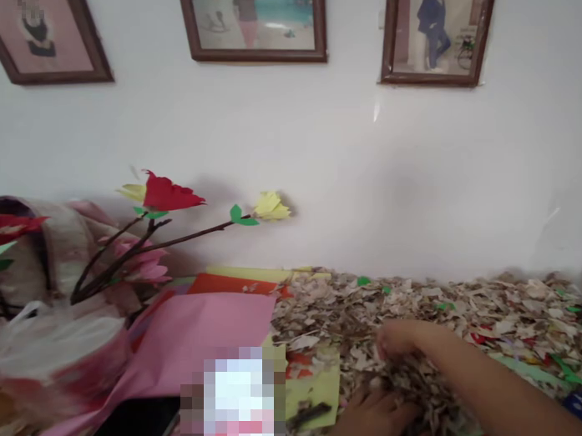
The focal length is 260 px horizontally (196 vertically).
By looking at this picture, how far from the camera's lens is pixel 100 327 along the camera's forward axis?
360 mm

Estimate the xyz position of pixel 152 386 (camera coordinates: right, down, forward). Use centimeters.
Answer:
(-17.3, 29.2, 40.5)

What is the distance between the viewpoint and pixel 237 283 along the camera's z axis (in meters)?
0.572

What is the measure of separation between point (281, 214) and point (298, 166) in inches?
4.98

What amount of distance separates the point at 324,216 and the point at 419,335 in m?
0.331

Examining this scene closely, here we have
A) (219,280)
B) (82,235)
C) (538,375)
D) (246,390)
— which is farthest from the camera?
(219,280)

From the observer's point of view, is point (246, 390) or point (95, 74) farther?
point (95, 74)

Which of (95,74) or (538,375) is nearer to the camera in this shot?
(538,375)

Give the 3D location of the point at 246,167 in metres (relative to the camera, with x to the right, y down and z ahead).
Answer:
(-0.075, -0.122, 0.516)

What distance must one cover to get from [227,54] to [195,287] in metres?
0.540

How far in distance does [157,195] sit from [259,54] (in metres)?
0.312

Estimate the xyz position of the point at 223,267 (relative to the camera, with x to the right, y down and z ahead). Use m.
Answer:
(-0.134, 0.139, 0.622)

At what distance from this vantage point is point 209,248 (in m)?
0.617

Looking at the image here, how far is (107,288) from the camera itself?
19.86 inches

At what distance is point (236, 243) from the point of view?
0.602 m

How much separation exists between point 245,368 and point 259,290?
170 mm

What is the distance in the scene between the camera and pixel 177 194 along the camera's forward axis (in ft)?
1.336

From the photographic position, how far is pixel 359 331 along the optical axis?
0.446 metres

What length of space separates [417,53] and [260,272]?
0.583 metres

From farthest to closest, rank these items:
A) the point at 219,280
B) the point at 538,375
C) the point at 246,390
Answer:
the point at 219,280, the point at 246,390, the point at 538,375

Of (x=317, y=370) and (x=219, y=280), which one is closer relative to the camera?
(x=317, y=370)

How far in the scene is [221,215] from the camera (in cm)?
56.3

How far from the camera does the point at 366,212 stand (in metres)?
0.514
